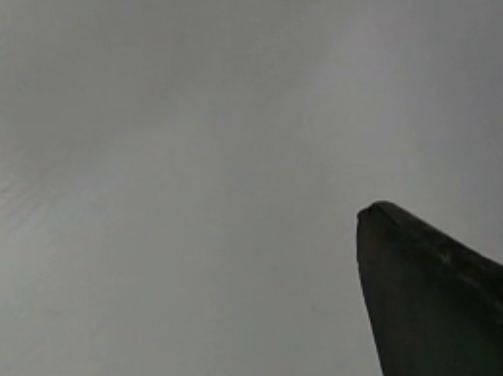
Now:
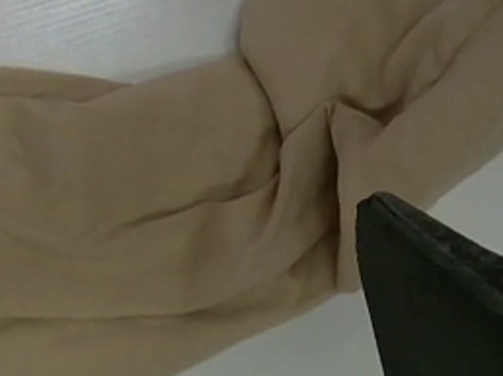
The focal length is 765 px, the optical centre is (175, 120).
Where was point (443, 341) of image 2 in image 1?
on the gripper
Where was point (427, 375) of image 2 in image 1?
on the gripper
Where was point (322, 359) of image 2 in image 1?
out of view
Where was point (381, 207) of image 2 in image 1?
on the gripper
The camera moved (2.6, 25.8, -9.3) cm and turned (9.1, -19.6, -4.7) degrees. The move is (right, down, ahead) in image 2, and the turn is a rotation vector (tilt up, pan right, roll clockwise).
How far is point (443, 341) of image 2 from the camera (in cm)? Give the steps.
In image 1: it moves with the camera, so can't triangulate
Depth ≈ 10.4 cm
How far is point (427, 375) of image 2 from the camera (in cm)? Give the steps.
In image 1: it moves with the camera, so can't triangulate
Depth ≈ 11.0 cm
